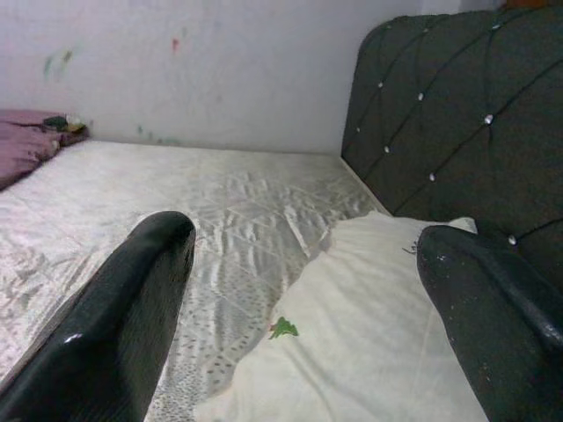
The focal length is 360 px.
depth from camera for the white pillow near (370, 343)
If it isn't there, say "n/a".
about 416 mm
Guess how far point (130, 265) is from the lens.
about 72 mm
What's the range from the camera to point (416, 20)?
about 1098 mm
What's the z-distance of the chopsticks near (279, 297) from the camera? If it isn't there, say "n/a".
n/a
